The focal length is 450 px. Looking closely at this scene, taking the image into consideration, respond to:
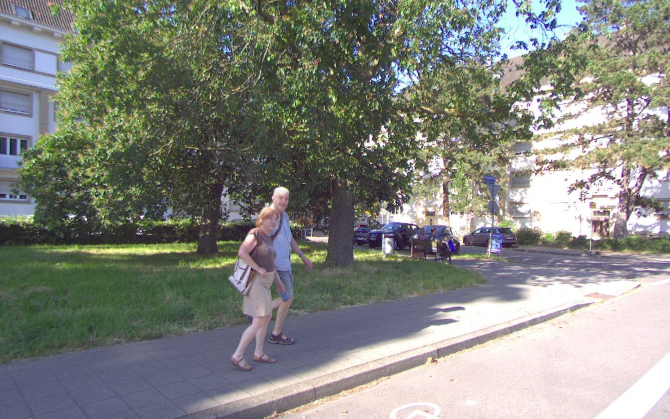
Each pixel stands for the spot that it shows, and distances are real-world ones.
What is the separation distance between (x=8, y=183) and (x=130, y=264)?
4.77 meters

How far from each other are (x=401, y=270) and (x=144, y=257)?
8.32 meters

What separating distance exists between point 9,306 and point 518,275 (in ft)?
38.9

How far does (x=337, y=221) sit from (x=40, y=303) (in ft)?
26.2

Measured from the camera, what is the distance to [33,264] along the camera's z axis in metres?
10.9

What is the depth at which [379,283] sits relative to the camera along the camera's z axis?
9072mm

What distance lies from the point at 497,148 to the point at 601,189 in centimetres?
1004

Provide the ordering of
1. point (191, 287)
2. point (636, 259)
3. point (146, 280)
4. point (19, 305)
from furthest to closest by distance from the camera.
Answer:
point (636, 259), point (146, 280), point (191, 287), point (19, 305)

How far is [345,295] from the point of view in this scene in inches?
313

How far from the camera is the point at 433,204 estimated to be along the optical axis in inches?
2213

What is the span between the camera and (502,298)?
28.8ft

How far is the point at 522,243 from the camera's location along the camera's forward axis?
34.4 metres

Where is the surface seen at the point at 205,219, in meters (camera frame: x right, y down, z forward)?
(-5.04, 0.38, 16.89)

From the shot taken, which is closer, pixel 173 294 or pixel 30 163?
pixel 173 294

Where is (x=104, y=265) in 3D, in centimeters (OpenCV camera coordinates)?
(-602, 141, 1113)

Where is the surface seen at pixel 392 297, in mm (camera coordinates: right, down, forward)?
(1055, 1561, 8293)

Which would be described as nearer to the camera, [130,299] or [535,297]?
[130,299]

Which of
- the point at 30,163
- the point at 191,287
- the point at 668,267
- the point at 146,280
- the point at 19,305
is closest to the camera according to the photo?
the point at 19,305

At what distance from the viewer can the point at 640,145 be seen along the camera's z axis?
27968 mm

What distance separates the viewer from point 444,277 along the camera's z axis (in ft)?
35.5

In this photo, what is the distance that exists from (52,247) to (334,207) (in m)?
12.2

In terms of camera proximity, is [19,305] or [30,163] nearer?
[19,305]

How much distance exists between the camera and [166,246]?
19785 mm
